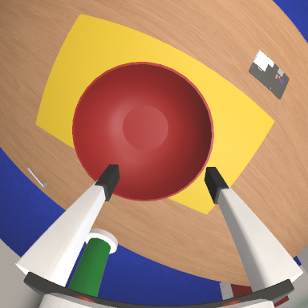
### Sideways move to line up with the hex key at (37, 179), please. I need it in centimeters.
About 30.3 cm left, I think.

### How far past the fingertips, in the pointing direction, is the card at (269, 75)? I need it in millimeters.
134 mm or so.

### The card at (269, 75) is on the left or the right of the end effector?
That's right.

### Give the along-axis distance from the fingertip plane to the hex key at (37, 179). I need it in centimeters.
Estimated 13.2 cm.

